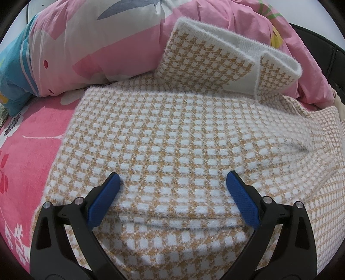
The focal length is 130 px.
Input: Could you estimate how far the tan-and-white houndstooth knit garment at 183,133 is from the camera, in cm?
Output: About 14 cm.
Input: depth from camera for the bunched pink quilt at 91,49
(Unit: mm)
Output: About 152 mm.
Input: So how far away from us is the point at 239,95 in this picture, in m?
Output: About 0.19 m.
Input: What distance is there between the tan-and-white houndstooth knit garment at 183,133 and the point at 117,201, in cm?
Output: About 9 cm.
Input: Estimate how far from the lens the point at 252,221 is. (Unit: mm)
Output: About 60 mm.
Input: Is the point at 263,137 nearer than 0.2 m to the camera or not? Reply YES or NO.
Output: YES.
